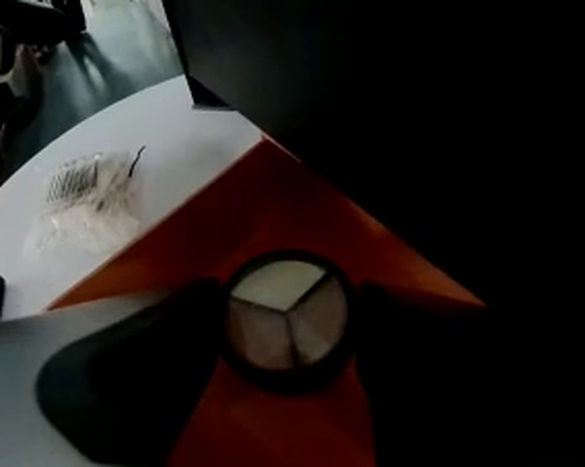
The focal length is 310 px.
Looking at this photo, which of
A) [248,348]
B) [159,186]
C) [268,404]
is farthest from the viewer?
[159,186]

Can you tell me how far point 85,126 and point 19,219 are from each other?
0.365 ft

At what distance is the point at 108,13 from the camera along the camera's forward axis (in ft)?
9.37

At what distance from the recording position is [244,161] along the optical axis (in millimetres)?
125

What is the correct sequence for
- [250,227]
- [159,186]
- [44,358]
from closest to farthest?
1. [44,358]
2. [250,227]
3. [159,186]

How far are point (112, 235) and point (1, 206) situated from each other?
0.14 metres

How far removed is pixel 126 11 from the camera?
279.2 centimetres

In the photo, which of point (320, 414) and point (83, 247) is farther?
point (83, 247)

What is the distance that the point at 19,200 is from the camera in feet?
0.67

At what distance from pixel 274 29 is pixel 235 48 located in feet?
0.08

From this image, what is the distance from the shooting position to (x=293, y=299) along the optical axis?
110mm

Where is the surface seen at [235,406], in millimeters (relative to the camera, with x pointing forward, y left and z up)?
(128, 22, -72)

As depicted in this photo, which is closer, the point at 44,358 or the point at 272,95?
the point at 44,358

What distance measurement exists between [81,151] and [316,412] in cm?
25.7

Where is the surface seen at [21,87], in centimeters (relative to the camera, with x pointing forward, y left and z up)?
(158.3, 190.4, 87.6)

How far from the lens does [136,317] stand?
0.07 m

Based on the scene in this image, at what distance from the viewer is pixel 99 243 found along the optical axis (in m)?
0.16

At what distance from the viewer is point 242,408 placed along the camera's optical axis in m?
0.13

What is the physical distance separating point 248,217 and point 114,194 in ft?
0.30

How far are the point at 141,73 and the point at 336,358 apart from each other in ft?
7.61

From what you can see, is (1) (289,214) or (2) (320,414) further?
(1) (289,214)

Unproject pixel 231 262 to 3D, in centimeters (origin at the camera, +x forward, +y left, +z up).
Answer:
(14.9, 2.8, -1.4)

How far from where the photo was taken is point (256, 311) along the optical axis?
11.0 cm
